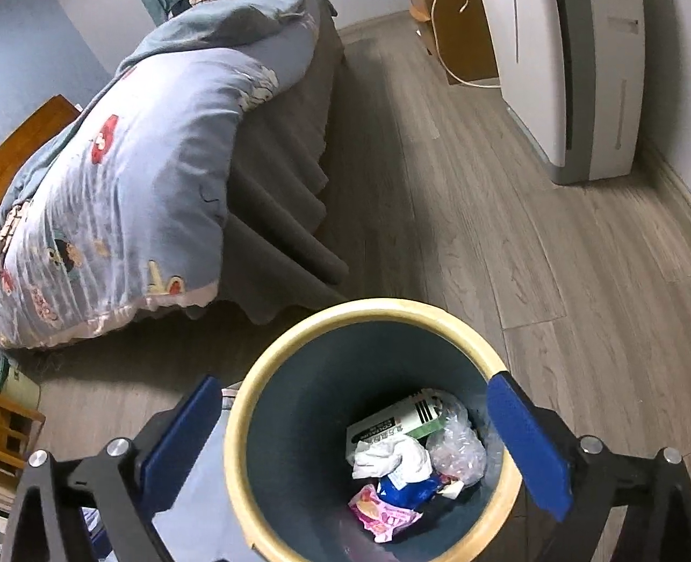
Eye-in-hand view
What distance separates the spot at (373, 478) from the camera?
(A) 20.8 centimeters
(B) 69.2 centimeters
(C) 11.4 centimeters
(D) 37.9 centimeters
(D) 37.9 centimeters
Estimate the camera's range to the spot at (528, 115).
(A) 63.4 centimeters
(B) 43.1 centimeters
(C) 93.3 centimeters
(A) 63.4 centimeters
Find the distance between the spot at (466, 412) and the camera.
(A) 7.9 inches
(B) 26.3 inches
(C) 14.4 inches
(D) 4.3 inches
(C) 14.4 inches
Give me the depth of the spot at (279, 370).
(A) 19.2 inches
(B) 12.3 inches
(B) 12.3 inches
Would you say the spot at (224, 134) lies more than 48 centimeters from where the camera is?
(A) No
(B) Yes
(A) No
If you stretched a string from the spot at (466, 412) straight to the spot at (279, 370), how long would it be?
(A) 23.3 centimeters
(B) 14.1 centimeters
(A) 23.3 centimeters
